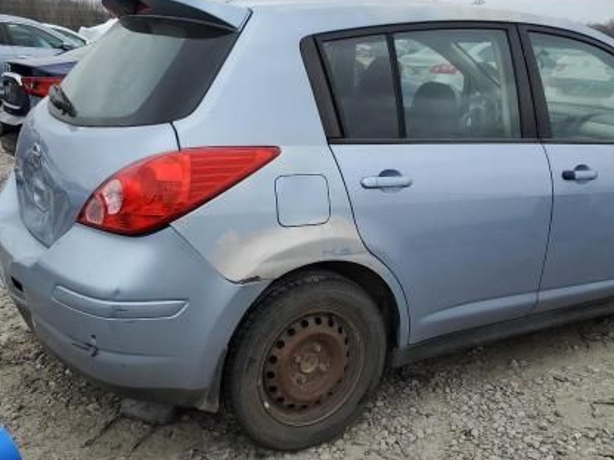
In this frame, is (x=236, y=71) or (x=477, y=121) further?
(x=477, y=121)

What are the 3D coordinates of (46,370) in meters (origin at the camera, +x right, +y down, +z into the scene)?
(-1.11, 0.61, 3.32)

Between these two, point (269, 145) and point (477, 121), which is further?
point (477, 121)

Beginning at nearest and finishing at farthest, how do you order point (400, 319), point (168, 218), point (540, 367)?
point (168, 218)
point (400, 319)
point (540, 367)

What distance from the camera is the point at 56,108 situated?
2996 millimetres

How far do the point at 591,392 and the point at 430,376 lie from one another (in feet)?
2.35

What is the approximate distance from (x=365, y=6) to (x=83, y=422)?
191 cm

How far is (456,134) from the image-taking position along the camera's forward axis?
289 cm

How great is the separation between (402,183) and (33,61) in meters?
4.77

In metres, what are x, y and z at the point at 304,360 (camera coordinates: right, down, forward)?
(-0.01, 0.47, 2.69)

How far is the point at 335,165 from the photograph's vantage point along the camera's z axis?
2.55 m

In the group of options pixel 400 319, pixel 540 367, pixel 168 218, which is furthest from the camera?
pixel 540 367

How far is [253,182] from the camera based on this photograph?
94.9 inches

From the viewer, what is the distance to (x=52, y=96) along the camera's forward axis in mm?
3117

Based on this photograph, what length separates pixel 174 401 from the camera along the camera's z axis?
98.9 inches

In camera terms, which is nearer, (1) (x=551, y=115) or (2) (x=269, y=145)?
(2) (x=269, y=145)

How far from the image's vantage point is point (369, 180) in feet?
8.54

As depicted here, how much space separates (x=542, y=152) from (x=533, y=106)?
0.20m

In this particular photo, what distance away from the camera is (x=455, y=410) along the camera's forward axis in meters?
3.09

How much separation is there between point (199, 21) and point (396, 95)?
75 cm

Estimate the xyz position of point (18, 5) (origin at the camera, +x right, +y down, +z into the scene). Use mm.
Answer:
(-11983, -9387, 32547)

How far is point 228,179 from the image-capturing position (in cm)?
238

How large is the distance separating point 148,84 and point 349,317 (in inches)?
41.9
